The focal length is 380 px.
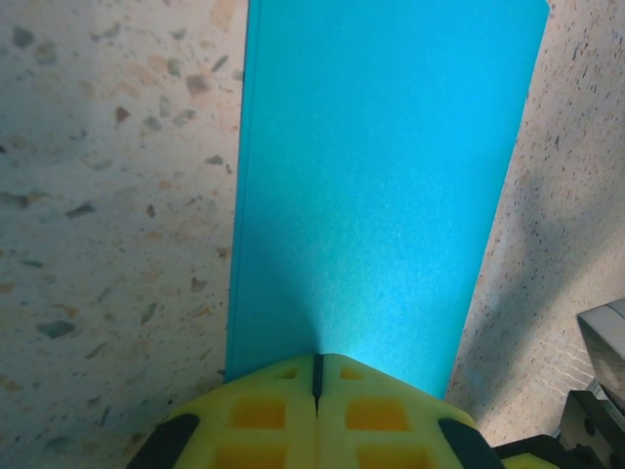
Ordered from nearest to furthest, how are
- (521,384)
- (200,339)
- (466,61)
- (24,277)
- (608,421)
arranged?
(24,277) < (200,339) < (466,61) < (608,421) < (521,384)

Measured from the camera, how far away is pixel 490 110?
0.111 m

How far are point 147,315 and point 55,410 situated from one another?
0.062 ft

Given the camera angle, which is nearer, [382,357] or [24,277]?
[24,277]

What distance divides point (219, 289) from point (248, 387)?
0.019 metres

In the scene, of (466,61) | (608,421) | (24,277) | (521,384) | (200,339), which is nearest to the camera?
(24,277)

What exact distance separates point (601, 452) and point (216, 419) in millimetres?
165

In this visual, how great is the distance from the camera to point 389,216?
0.095 meters

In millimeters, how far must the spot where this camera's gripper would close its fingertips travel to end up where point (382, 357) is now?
28

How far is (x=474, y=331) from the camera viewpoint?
156 millimetres

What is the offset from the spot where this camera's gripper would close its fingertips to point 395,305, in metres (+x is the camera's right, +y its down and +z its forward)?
(0.023, -0.014, 0.016)

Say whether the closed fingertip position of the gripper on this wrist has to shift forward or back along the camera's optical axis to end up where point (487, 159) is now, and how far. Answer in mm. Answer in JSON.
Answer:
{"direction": "forward", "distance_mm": 25}

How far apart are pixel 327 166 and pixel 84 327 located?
5.1 centimetres

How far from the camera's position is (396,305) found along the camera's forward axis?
109 mm

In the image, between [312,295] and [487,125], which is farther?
[487,125]

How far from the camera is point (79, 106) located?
4.8cm

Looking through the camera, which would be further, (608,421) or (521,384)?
(521,384)

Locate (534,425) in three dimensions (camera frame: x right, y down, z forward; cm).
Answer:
(17.5, 15.1, 29.7)

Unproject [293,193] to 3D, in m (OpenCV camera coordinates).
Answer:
(-0.004, -0.008, 0.074)

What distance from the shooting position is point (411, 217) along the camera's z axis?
3.97 inches

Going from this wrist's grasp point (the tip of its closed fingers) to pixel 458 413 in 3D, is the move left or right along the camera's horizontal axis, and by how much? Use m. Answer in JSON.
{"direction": "right", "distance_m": 0.023}

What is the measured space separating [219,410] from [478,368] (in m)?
0.145

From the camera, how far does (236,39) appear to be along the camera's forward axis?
5.8cm

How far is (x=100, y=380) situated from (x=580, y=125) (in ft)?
0.639

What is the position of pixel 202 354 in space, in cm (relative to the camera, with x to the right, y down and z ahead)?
(-2.1, 2.3, 7.2)

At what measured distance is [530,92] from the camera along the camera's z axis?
0.124m

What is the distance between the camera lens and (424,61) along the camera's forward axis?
0.283 feet
